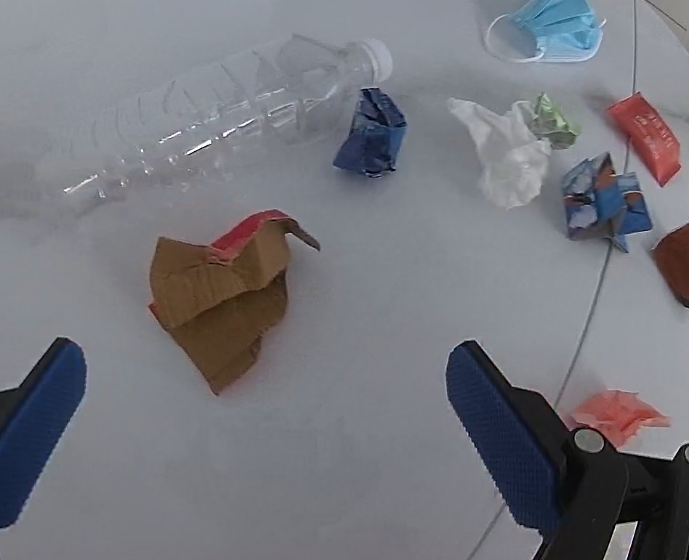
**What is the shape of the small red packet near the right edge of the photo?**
roughly rectangular

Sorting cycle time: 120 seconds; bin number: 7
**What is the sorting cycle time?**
120 seconds

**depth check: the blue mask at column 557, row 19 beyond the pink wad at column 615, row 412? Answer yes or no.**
yes

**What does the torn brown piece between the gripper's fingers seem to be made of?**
cardboard

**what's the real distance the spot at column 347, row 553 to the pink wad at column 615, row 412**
0.165 m

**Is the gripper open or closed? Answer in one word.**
open

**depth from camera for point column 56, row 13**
0.307 m

